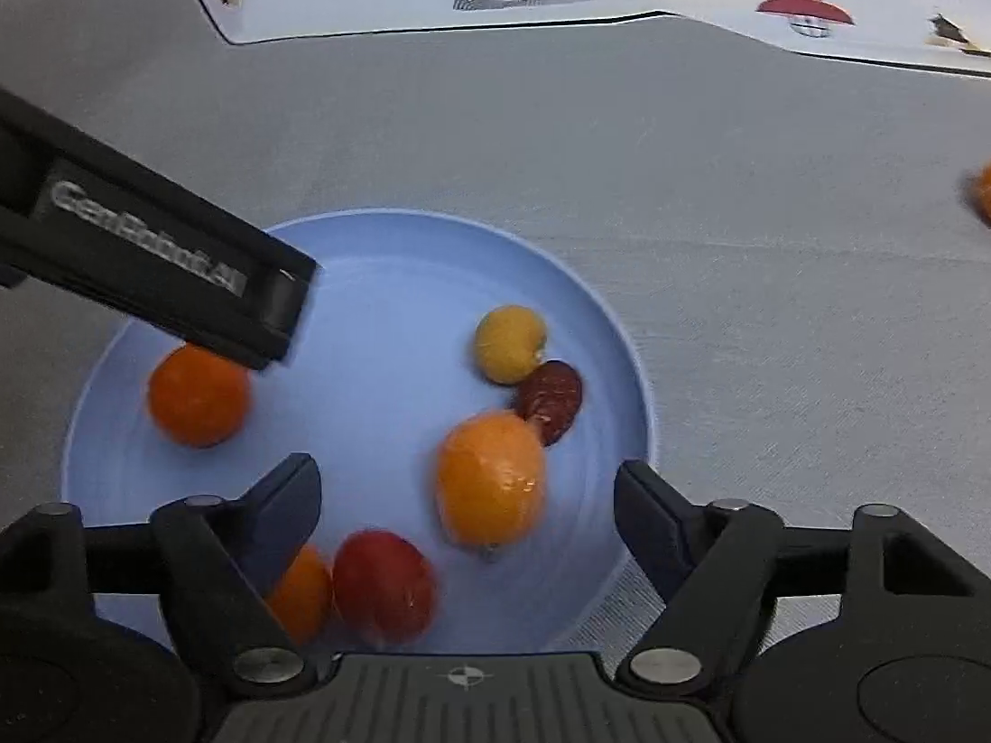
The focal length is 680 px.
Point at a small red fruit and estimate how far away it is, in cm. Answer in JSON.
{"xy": [386, 591], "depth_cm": 16.8}
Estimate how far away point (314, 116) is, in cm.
37.9
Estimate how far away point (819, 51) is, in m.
0.406
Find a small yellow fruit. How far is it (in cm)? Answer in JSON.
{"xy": [512, 330], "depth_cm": 23.6}
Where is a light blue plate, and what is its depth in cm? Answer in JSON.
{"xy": [376, 380], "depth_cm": 24.3}
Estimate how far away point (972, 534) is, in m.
0.181
